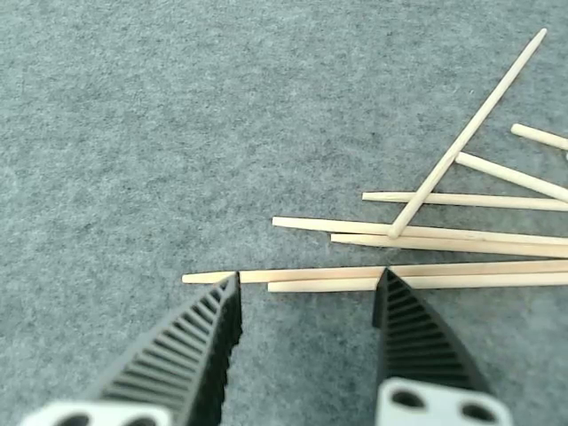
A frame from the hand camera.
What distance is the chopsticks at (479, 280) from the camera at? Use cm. about 18.4 centimetres
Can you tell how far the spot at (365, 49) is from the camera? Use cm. about 26.1 centimetres
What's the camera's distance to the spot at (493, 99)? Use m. about 0.234 metres
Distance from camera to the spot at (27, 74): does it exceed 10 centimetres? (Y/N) Y
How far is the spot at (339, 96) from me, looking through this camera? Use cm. about 24.3 centimetres
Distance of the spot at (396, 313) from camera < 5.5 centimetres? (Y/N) N
